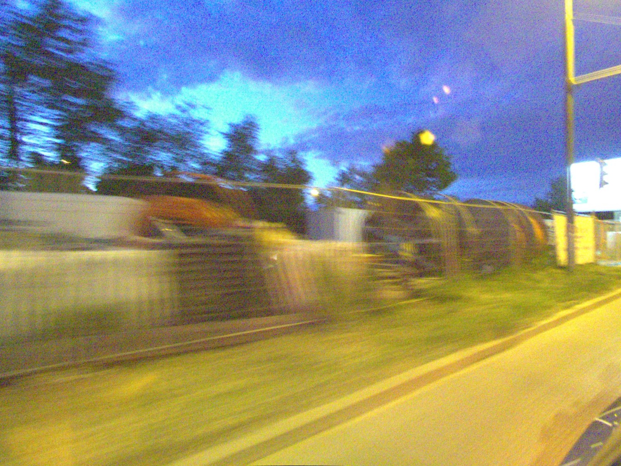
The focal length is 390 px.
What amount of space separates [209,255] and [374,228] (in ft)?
20.5

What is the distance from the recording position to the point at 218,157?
19.8 metres

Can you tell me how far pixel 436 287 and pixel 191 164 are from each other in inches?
577

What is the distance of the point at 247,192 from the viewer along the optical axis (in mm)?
21595

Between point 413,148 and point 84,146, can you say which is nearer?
point 84,146

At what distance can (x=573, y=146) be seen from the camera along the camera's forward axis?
12102 millimetres

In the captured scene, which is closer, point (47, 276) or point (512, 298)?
point (47, 276)

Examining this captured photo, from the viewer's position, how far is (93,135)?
14.8 meters

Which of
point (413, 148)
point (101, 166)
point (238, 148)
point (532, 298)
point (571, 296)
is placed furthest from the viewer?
point (413, 148)

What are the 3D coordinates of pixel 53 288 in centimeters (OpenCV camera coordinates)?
(-270, 56, 397)

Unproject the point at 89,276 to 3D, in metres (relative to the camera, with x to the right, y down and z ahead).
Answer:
(-2.42, 0.46, 4.14)

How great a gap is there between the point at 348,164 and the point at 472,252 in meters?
19.1

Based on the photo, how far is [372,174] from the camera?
26.0m

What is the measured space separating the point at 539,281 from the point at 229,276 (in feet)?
25.8

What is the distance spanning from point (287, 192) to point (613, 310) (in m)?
16.6

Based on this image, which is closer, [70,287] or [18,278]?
[18,278]

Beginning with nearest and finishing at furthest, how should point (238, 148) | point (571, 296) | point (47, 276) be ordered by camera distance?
point (47, 276) < point (571, 296) < point (238, 148)

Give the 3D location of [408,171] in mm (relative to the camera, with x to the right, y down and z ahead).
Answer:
(6744, -4089, 26709)

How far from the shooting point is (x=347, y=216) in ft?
66.3

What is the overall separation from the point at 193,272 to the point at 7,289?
181 cm

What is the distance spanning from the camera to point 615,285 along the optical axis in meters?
9.54

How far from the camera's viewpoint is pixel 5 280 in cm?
365

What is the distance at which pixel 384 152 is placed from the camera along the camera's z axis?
27.6m
